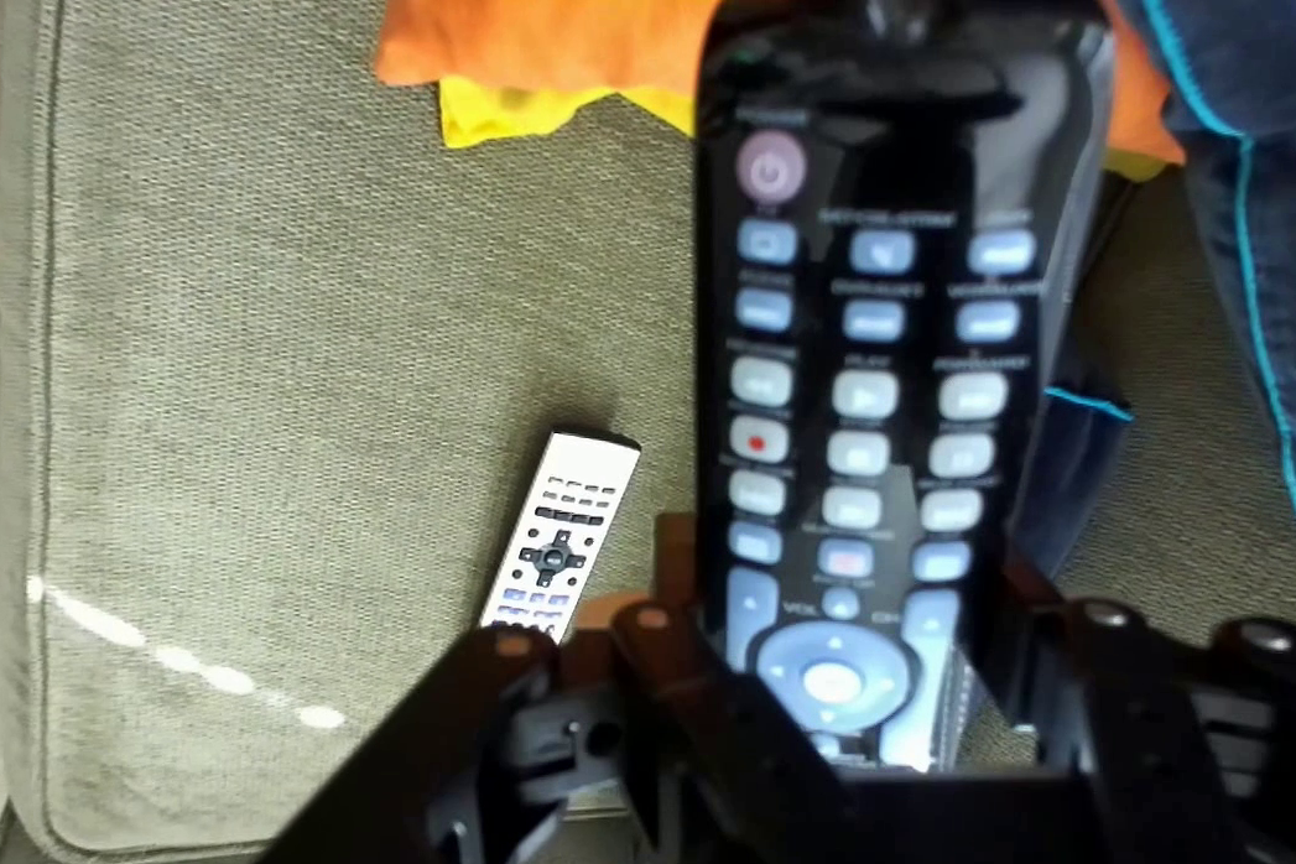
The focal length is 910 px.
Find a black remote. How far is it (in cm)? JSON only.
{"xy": [873, 321], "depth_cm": 11.9}
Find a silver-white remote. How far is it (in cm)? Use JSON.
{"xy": [562, 532], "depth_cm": 49.7}
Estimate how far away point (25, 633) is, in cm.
46.1
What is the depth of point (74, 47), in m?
0.36
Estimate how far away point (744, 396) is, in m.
0.13
